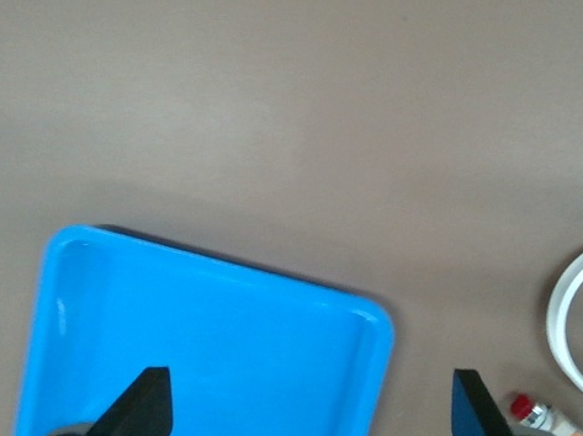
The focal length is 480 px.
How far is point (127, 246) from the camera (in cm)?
44.0
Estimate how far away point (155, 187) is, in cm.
46.0
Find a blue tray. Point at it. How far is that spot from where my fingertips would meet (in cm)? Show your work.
Where the fingertips would meet: at (311, 395), depth ≈ 16.4 cm
Blue tray: at (276, 357), depth ≈ 47.1 cm
Forward = object depth - fingertip depth = 47.1 - 16.4 = 30.7 cm
Right of the fingertips ≈ -5.4 cm
Down from the fingertips ≈ 7.9 cm
Straight-line distance = sqrt(forward^2 + right^2 + down^2) = sqrt(30.7^2 + (-5.4)^2 + 7.9^2) = 32.2 cm
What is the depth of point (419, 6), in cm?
42.9
